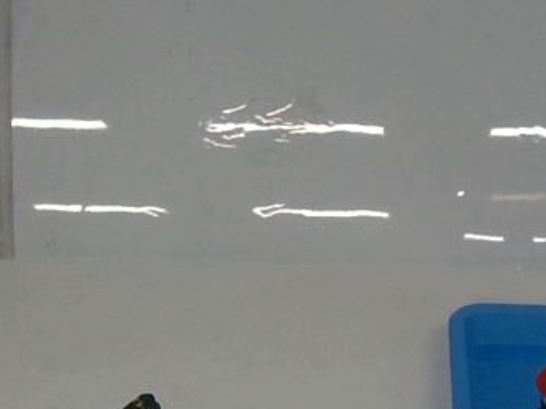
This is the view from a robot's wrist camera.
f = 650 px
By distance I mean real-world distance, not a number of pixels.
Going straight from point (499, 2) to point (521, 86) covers 9 cm.
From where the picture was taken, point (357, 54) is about 73 cm away.
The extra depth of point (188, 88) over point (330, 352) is 19 cm.
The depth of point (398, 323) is 61 cm.
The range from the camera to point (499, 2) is 69 cm.
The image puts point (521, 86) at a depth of 69 cm.
